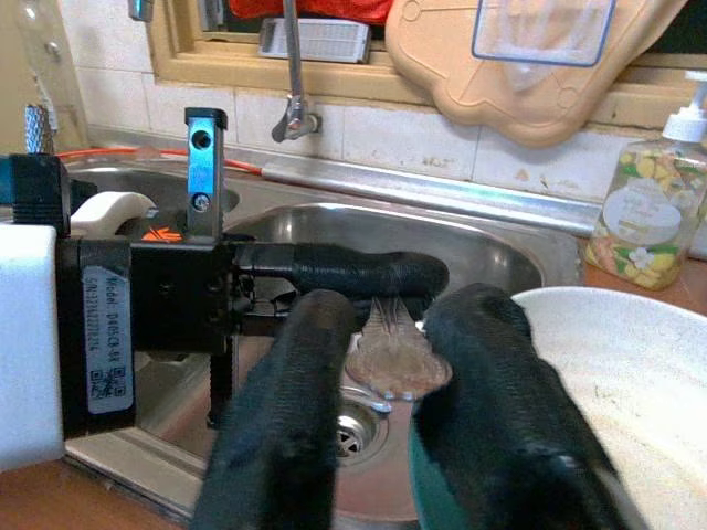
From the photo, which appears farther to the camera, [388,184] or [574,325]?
[388,184]

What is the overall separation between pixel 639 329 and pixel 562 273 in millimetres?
195

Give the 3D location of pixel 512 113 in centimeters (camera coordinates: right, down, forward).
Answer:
(18.6, -16.8, 50.4)

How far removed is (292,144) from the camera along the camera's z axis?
664 millimetres

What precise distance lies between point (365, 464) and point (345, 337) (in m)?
0.379

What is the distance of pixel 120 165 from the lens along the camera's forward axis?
0.693 meters

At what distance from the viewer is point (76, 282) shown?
96 mm

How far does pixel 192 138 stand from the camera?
0.143 meters

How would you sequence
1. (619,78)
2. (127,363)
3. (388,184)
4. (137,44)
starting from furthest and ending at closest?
(137,44) → (388,184) → (619,78) → (127,363)

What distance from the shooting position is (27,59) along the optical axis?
2.253 ft

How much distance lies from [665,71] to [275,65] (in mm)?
484

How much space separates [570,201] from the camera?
1.724 feet

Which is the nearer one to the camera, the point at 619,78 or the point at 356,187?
the point at 619,78

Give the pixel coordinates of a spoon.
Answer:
(396,358)

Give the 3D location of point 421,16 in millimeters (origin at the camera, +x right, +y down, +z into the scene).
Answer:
(84, -286, 516)

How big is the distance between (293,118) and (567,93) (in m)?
0.325

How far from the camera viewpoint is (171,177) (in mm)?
661

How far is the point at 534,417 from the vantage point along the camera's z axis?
60mm
